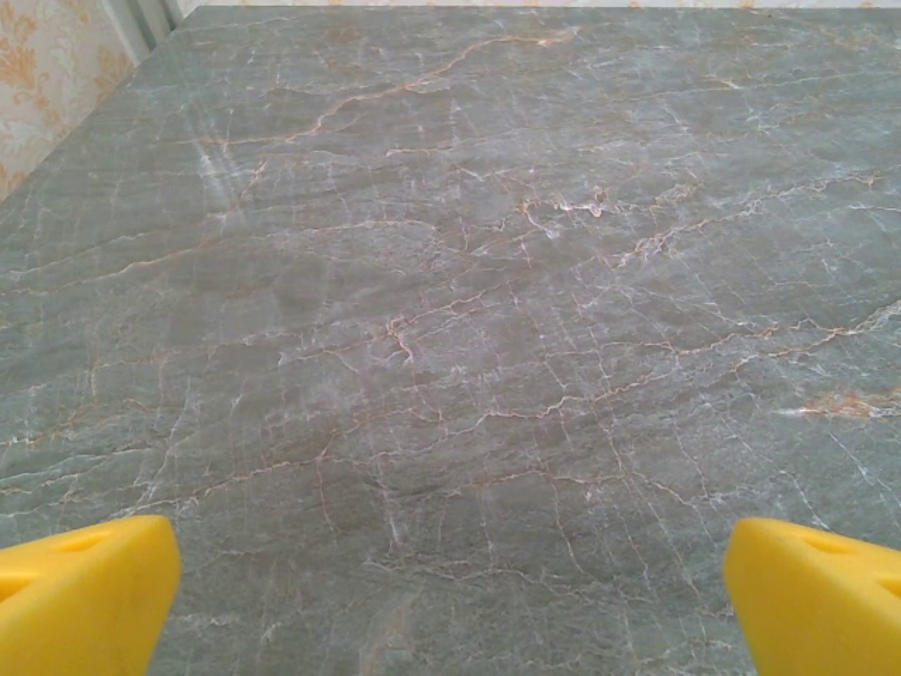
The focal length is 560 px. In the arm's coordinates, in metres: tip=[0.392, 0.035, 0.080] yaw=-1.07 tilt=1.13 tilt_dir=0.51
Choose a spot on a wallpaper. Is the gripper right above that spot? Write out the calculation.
Wallpaper: at (64, 59)
Where the gripper would land: (460, 634)
Gap right in the picture ≈ -0.254 m
Gap up in the picture ≈ 0.335 m
Picture right, in the arm's axes = (cos(yaw), sin(yaw)) = (cos(-1.07), sin(-1.07)) = (0.480, -0.877)
Picture up, in the arm's axes = (-sin(yaw), cos(yaw)) = (0.877, 0.480)
Move = gap right * picture right + gap up * picture up = -0.254 * (0.480, -0.877) + 0.335 * (0.877, 0.480) = (0.172, 0.384) m
Target = tip + move = (0.392, 0.035) + (0.172, 0.384) = (0.564, 0.419) m
Length of the move = sqrt(0.172^2 + 0.384^2) = 0.421 m
Lined up (within 0.02 m)? 0.421 >= 0.02, so no
